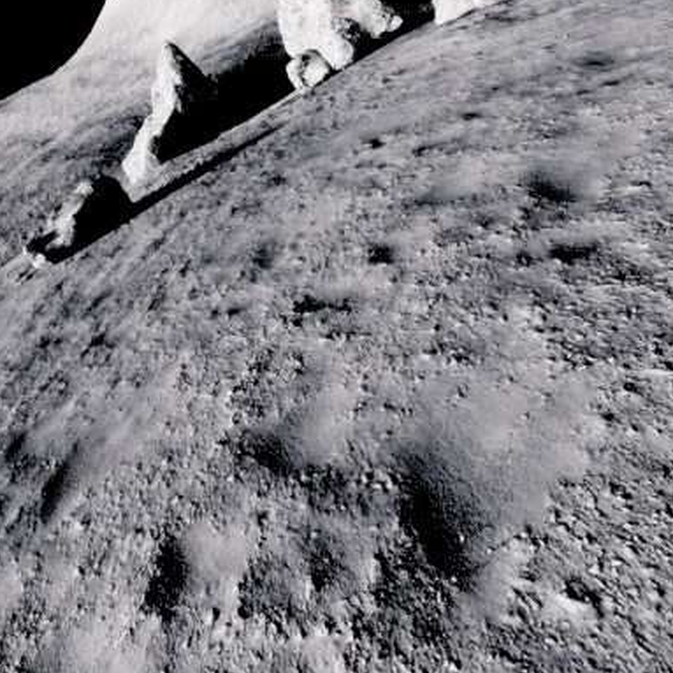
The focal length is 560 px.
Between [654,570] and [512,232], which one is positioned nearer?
[654,570]

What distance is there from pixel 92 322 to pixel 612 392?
28.2 feet

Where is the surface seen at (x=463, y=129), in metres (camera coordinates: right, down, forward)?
(2.00, -3.18, 8.88)

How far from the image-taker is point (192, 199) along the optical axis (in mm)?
14668

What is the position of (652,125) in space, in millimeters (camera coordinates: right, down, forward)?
(3409, -2245, 5958)

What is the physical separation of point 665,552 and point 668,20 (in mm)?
9032

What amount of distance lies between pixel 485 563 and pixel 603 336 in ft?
6.16

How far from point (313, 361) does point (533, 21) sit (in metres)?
11.8

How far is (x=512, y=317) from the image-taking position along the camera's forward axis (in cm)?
446

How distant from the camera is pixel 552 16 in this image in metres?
12.6

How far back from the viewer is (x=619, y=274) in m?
4.25

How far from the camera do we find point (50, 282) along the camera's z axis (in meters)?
14.8

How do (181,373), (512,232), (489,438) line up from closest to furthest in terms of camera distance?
(489,438) < (512,232) < (181,373)

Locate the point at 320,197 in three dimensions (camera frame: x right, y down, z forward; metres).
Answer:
(-0.22, -2.23, 9.48)

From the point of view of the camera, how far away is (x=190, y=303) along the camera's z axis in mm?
8315

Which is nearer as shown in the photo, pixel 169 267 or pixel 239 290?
pixel 239 290

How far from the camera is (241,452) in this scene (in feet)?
15.3

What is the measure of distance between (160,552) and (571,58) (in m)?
9.48

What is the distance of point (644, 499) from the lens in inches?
107

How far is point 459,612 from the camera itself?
106 inches

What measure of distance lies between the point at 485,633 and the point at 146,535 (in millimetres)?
2842

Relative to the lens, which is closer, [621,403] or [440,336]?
[621,403]

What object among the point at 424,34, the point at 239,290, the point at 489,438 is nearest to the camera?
the point at 489,438
